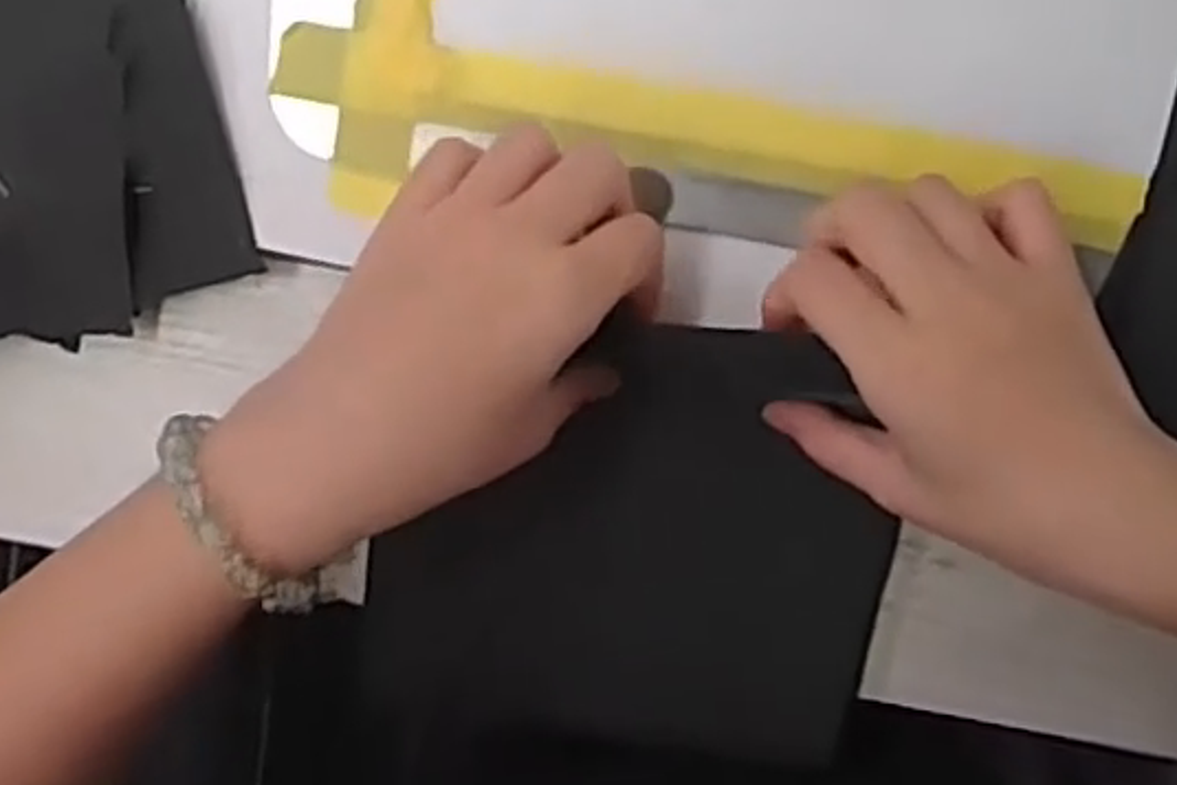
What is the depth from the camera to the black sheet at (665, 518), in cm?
42.5
